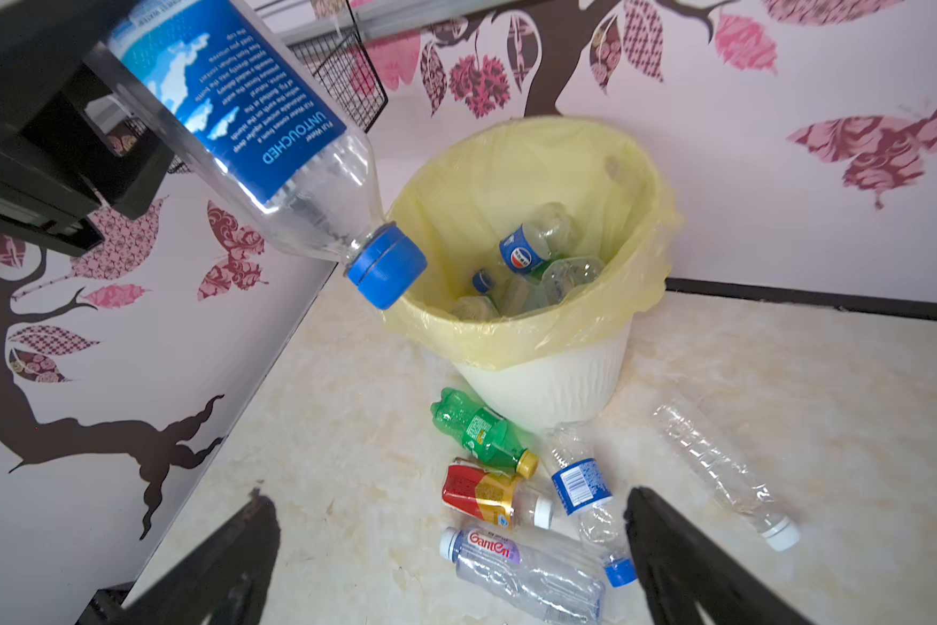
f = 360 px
[request] Within the frame, could more equal-width items be lined up side by side to the right of the white cap at column 781, row 535 than to its left?
[reply] No.
[request] Would moving the gripper rightward in the image take it from the blue cap at column 389, row 265 toward the white cap at column 781, row 535?
[reply] Yes.
[request] If someone said the blue cap at column 389, row 265 is to the right of the blue-labelled bottle at column 193, row 61 in this photo, would they be wrong?
[reply] No.
[request] If the gripper always grabs whichever remaining object is closest to the camera, would it grab the white cap at column 781, row 535 later than the blue-labelled bottle at column 193, row 61?
[reply] Yes.
[request] With pixel rows counted downward from the top edge, which has the larger row number, the blue-labelled bottle at column 193, row 61 or the blue cap at column 389, row 265?
[reply] The blue cap.
[request] If your eyes travel up the frame, which of the white cap at column 781, row 535 or the blue cap at column 389, row 265 is the final one they meet?
[reply] The blue cap.
